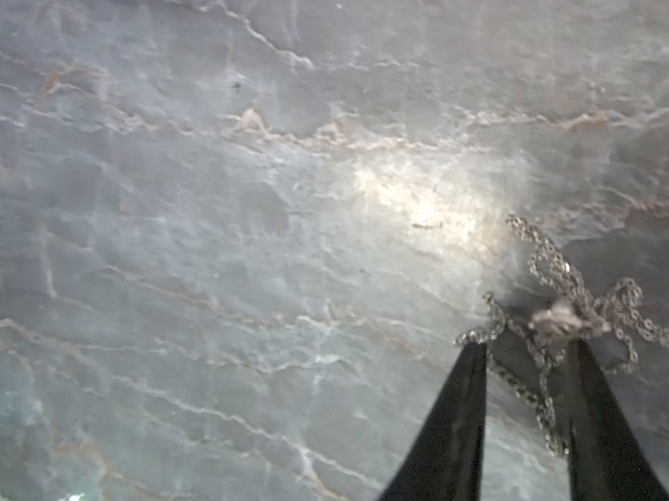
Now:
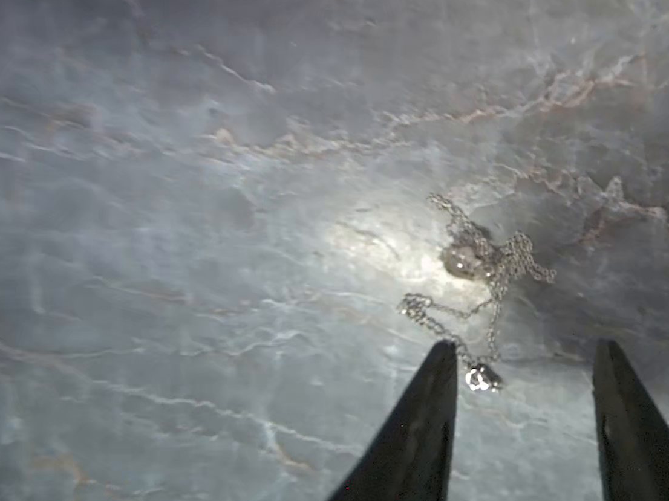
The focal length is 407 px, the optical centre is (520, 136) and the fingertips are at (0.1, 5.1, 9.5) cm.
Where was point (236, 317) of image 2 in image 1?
[268, 331]
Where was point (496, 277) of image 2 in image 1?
[591, 328]
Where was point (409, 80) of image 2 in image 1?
[491, 65]
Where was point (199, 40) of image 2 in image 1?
out of view
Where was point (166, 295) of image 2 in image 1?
[188, 297]
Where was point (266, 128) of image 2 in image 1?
[303, 113]
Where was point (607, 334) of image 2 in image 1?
out of view
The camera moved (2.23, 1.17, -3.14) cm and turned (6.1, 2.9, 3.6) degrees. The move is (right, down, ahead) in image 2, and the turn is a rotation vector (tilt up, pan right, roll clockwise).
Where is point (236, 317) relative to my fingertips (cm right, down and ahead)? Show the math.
In image 1: (268, 331)
Lens distortion: small
With the camera's turn undone = (268, 331) rotated by (-6.1, -2.9, -3.6) degrees = (237, 414)
Parallax in y = 414 - 317 = 97 px
Pixels from centre = 414 - 136 = 278 px
Depth = (focal length · move down - pixels from centre · move ahead) / parallax = (407 · 1.17 - 278 · (-3.14)) / 97 = (476.19 - (-872.92)) / 97 = 1349.11 / 97 = 13.9 cm
Right of the camera ≈ -9.7 cm
Down from the camera ≈ 5.8 cm
From the fingertips = (right, down, depth) - fingertips = (-9.7, 5.8, 13.9) - (0.1, 5.1, 9.5) = (-9.8, 0.7, 4.4) cm
If I closed now, would that point be between the fingertips? no
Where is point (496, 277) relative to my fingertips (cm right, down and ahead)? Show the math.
In image 1: (591, 328)
Lens distortion: small
With the camera's turn undone = (591, 328) rotated by (-6.1, -2.9, -3.6) degrees = (587, 377)
Parallax in y = 377 - 277 = 100 px
Pixels from centre = 377 - 136 = 241 px
Depth = (focal length · move down - pixels from centre · move ahead) / parallax = (407 · 1.17 - 241 · (-3.14)) / 100 = (476.19 - (-756.74)) / 100 = 1232.93 / 100 = 12.3 cm
Right of the camera ≈ -0.7 cm
Down from the camera ≈ 4.0 cm
From the fingertips = (right, down, depth) - fingertips = (-0.7, 4.0, 12.3) - (0.1, 5.1, 9.5) = (-0.8, -1.1, 2.8) cm
If I closed now, would that point be between the fingertips? no
